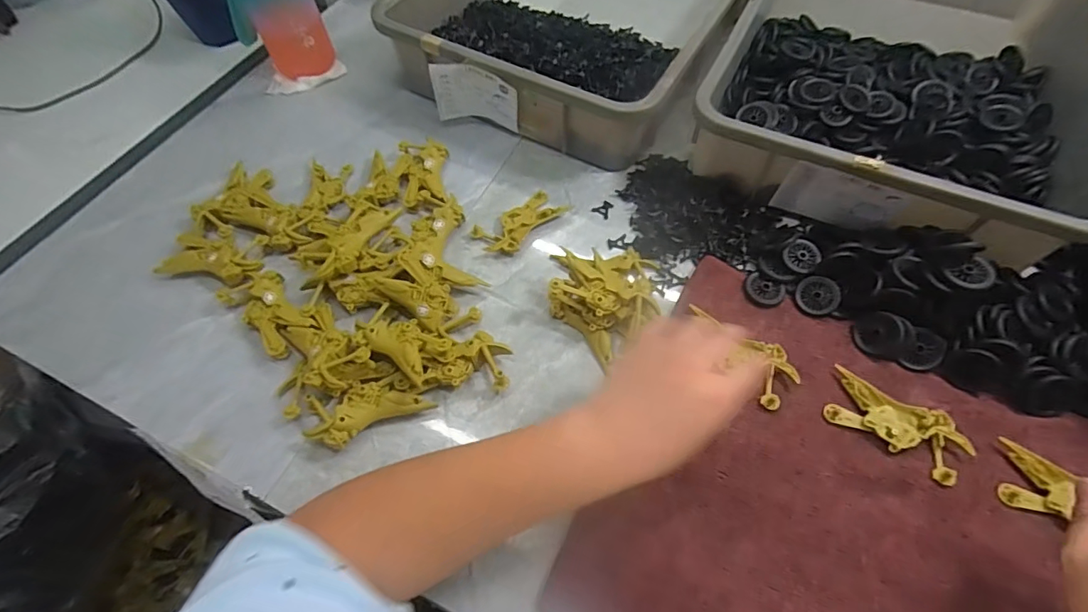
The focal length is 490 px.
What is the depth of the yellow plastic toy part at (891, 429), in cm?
39.8
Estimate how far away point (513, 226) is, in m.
0.512
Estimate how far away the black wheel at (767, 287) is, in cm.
46.7
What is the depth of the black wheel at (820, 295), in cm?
45.6
